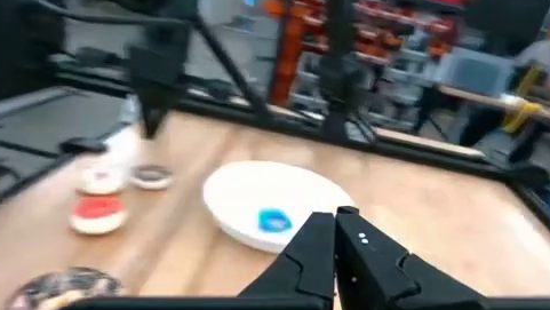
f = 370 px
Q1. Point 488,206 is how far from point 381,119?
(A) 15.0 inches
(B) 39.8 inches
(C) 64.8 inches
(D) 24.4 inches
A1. (C) 64.8 inches

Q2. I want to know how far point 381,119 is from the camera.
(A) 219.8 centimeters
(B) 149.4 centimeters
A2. (A) 219.8 centimeters

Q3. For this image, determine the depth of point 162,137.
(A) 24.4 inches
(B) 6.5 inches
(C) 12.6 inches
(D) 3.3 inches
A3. (A) 24.4 inches

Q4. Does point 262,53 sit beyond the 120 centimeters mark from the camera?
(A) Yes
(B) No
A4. (A) Yes

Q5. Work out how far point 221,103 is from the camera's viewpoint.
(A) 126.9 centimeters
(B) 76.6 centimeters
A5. (B) 76.6 centimeters

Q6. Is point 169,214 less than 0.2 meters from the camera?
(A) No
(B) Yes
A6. (A) No

